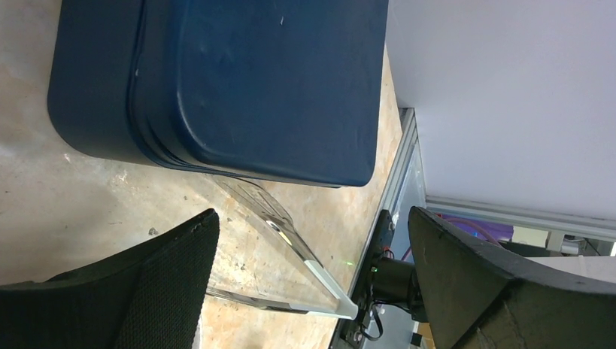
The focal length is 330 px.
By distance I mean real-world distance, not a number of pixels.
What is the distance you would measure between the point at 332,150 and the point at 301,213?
127 mm

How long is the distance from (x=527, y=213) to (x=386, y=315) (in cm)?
40.8

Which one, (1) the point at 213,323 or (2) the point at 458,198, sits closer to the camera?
(1) the point at 213,323

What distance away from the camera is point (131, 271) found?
0.079m

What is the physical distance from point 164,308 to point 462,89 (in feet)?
1.840

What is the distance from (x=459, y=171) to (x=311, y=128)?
626 millimetres

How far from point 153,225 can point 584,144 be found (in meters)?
0.652

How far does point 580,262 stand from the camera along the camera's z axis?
31.6cm

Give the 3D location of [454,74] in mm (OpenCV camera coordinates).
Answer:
(237, -161, 518)

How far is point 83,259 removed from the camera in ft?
0.471

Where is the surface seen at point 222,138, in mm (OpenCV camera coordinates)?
(-30, -13, 113)

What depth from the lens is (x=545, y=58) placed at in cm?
44.1

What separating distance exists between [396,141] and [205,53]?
0.473 metres

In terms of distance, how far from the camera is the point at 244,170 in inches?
5.01

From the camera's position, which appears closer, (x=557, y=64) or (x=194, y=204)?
(x=194, y=204)

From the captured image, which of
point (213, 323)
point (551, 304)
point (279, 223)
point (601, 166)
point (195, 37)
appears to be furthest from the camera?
point (601, 166)

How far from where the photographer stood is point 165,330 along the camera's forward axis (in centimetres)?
9.5

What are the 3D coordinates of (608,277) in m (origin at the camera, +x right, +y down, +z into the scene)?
(0.281, 0.097, 0.296)

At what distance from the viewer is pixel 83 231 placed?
0.142 metres

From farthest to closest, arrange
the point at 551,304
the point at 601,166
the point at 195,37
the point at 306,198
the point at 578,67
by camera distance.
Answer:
the point at 601,166 → the point at 578,67 → the point at 306,198 → the point at 195,37 → the point at 551,304

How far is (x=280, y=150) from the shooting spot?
0.474ft

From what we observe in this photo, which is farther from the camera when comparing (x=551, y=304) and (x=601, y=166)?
(x=601, y=166)

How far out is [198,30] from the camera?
10.0 cm
